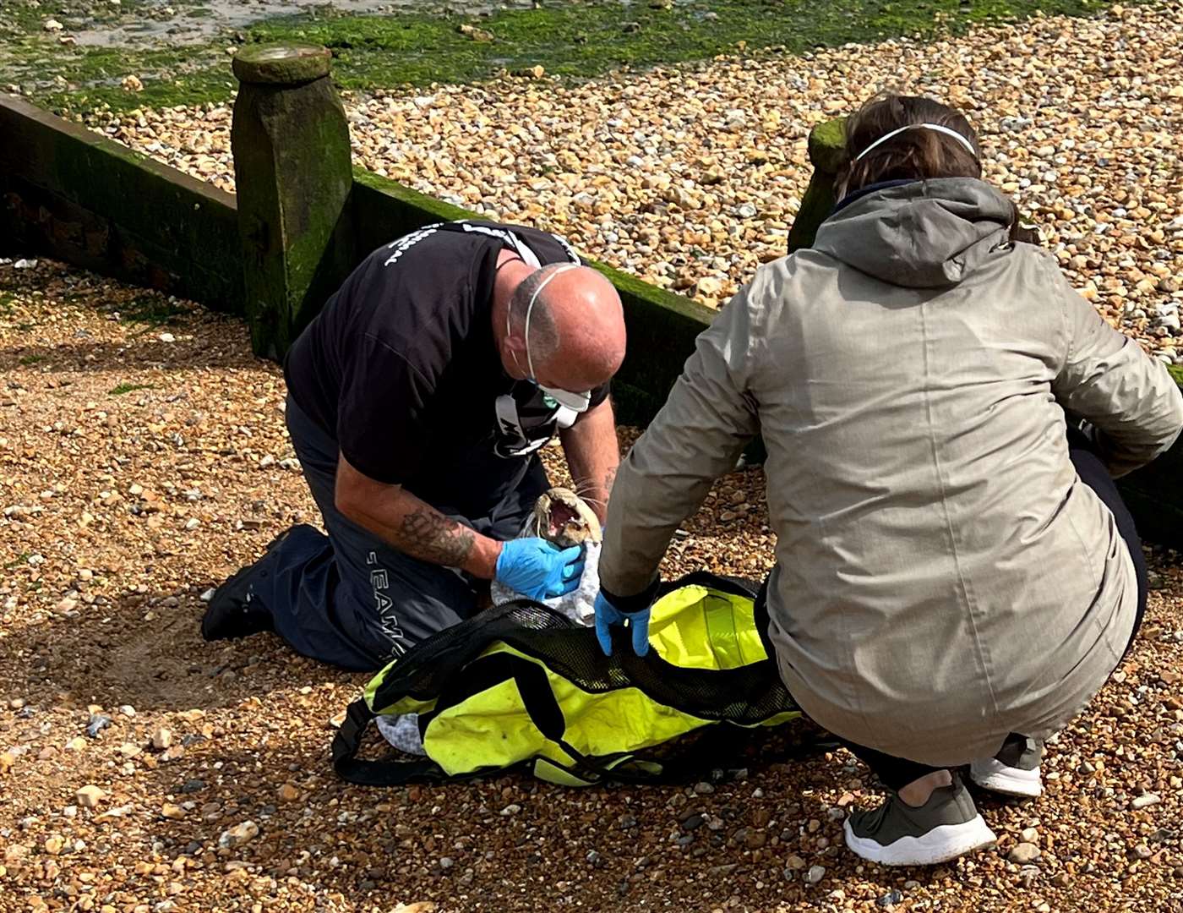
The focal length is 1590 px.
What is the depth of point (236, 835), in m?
3.395
